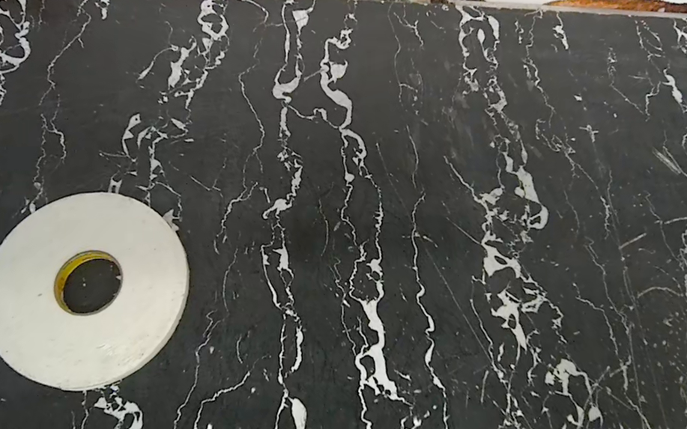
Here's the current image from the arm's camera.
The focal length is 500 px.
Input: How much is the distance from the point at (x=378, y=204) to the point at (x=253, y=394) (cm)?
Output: 15.2
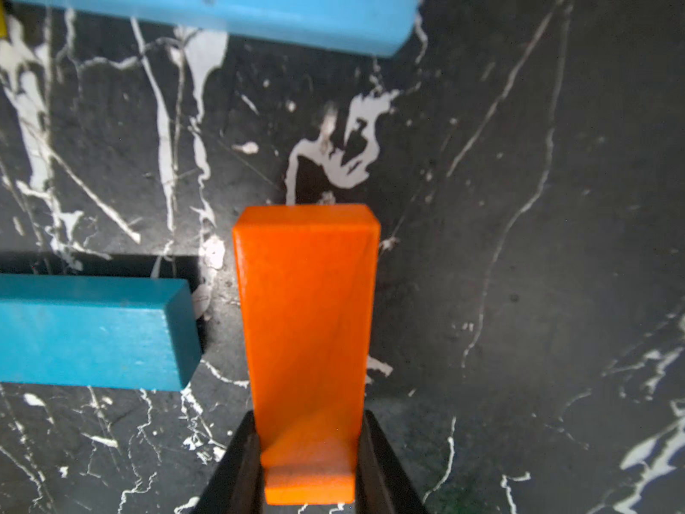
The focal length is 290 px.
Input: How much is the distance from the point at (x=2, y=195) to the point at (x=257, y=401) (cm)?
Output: 9.0
